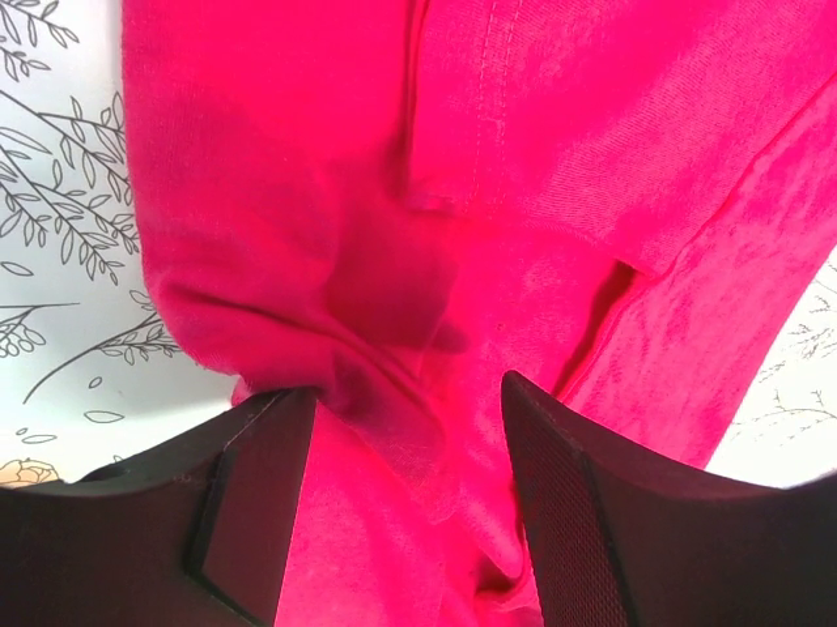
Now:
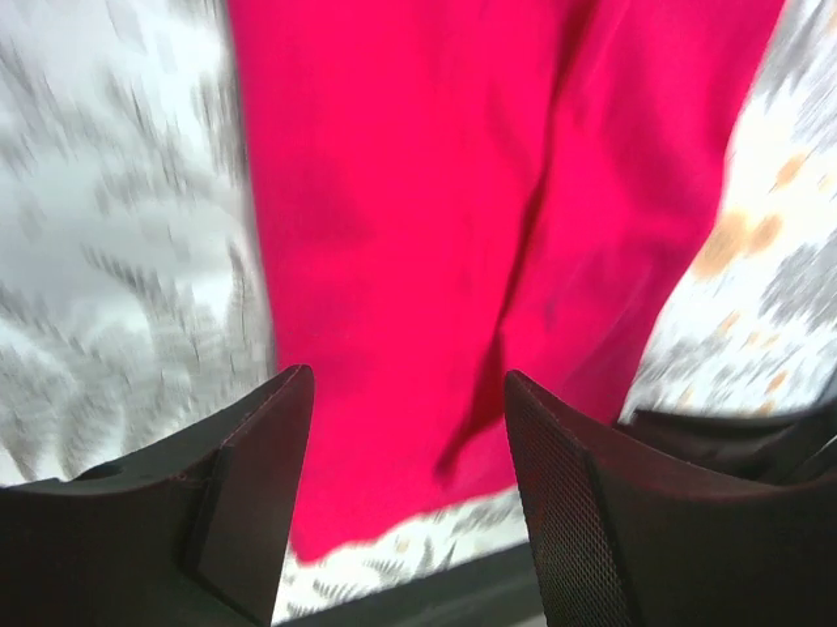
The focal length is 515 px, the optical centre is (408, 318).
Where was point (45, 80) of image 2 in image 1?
out of view
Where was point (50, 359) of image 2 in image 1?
out of view
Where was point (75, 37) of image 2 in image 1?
out of view
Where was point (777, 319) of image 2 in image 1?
out of view
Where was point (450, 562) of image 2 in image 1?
out of view
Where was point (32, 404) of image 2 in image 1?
out of view
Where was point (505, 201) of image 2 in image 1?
out of view
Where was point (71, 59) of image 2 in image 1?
out of view
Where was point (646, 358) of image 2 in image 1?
out of view
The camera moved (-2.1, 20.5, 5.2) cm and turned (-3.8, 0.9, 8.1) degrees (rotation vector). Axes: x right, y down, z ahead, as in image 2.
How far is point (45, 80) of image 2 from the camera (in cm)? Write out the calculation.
In image 1: out of view, so can't triangulate
Depth ≈ 13.4 cm
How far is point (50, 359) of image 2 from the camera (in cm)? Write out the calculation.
In image 1: out of view, so can't triangulate
Depth ≈ 16.9 cm
